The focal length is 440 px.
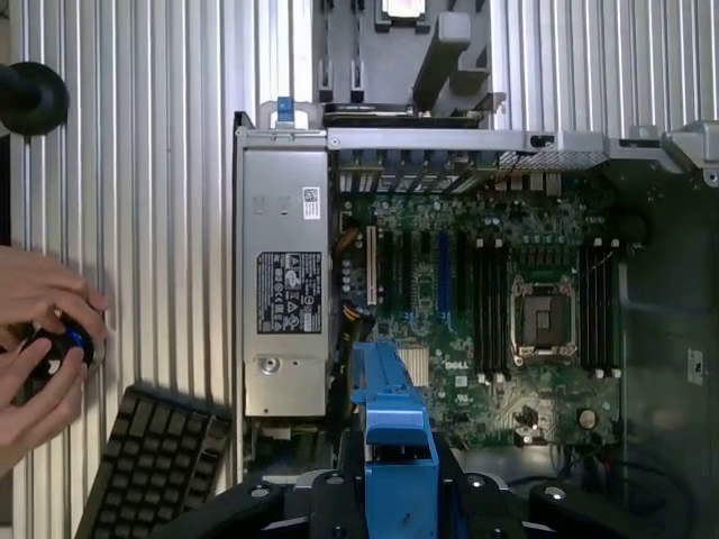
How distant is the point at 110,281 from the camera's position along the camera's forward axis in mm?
498

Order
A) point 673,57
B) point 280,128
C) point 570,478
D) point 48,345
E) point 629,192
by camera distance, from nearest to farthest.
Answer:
point 280,128
point 48,345
point 629,192
point 570,478
point 673,57

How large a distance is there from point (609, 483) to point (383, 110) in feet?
1.598

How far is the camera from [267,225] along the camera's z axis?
343 mm

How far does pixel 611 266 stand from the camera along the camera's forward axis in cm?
50.4

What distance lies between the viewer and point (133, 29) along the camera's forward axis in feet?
1.678

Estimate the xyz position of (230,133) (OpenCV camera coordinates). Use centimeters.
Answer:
(-14.7, -16.3, 50.8)

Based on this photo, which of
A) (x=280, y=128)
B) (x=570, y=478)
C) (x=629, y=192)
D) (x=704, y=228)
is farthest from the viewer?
(x=570, y=478)

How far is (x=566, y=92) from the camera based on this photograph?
529 mm

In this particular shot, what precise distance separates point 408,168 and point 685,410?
345 millimetres

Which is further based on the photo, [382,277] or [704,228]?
[382,277]

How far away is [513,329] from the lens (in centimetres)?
49.9

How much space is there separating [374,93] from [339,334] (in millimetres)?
276

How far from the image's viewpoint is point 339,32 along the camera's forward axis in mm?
508

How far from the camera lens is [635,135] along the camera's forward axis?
1.241 ft

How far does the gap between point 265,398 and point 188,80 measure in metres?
0.383

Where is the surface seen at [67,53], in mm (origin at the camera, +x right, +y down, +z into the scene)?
(-336, -256, 504)

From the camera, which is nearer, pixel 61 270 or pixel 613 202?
pixel 61 270

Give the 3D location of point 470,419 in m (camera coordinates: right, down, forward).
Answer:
(0.125, 0.163, 0.495)

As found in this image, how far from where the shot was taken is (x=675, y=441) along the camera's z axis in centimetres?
42.5

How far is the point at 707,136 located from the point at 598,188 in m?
0.146

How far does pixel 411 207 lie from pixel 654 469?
0.375 m

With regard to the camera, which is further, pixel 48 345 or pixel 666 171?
pixel 48 345
